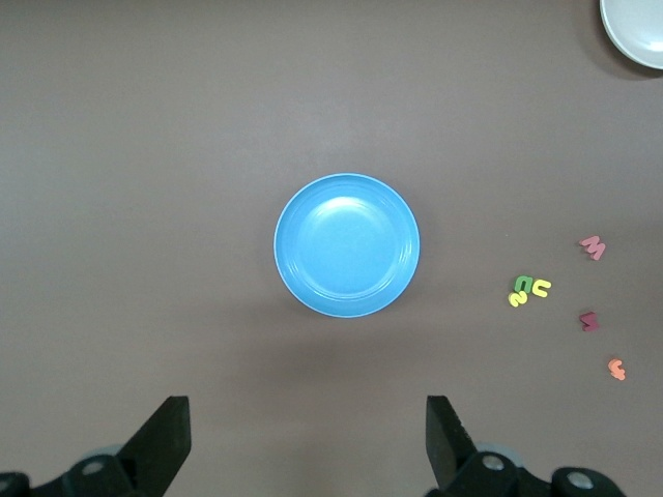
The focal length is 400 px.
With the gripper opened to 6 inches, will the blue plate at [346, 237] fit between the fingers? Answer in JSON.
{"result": false}
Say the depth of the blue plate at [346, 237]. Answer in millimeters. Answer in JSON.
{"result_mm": 564}
